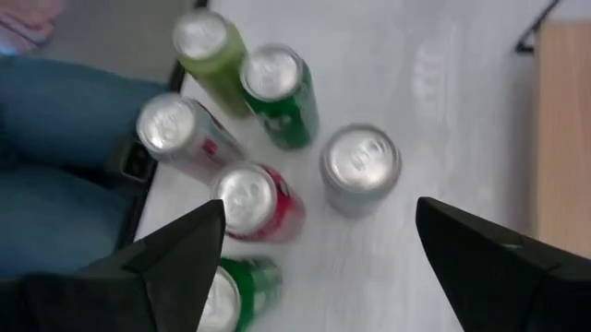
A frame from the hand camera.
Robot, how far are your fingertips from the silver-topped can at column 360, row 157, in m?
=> 0.128 m
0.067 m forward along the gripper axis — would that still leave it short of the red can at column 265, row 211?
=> yep
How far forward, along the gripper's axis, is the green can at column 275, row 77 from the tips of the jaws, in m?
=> 0.171 m
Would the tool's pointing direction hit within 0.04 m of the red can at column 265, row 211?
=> nope
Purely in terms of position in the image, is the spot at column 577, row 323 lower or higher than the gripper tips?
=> lower
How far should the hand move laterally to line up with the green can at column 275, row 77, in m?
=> 0.027 m to the left
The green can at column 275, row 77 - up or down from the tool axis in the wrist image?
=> up
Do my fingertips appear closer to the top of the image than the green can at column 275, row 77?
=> nope
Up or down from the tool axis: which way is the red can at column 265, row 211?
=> down
